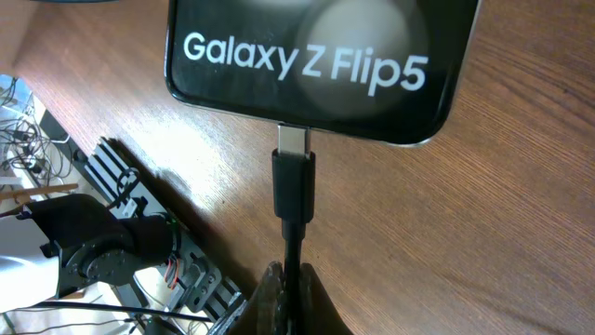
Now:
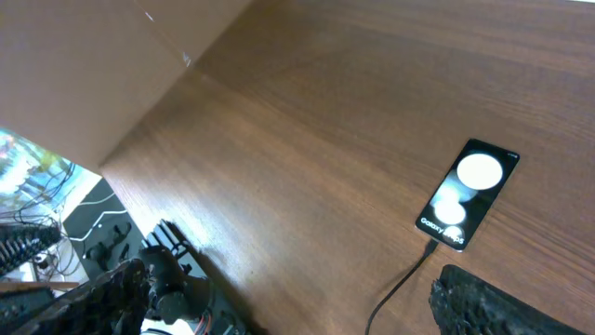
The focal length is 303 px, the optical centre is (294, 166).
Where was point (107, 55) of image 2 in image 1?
out of view
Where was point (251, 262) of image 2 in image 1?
[221, 189]
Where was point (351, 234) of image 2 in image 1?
[352, 148]
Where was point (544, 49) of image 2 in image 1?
out of view
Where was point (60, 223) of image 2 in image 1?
[38, 126]
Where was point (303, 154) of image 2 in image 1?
hidden
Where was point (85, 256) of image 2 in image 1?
[73, 158]
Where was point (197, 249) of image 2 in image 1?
[153, 174]
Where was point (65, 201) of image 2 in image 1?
[33, 101]
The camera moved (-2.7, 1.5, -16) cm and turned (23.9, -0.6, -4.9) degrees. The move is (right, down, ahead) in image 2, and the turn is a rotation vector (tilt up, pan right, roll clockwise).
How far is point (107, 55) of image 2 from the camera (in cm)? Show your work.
Match in image 1: out of view, so can't triangulate
Estimated depth ≈ 72.9 cm
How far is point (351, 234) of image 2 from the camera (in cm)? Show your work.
Match in image 1: (352, 148)
Lens distortion: small
With the camera's turn undone = (352, 148) rotated by (-23.9, 0.6, 4.9) degrees = (355, 285)
Parallax in y = 285 − 234 = 51 px
Pixels from centre = 285 − 166 = 119 px
Depth = (focal length × move down − pixels from centre × move ahead) / parallax = (303 × 1.5 − 119 × (-16)) / 51 = (454.5 − (-1904)) / 51 = 2358.5 / 51 = 46.2 cm
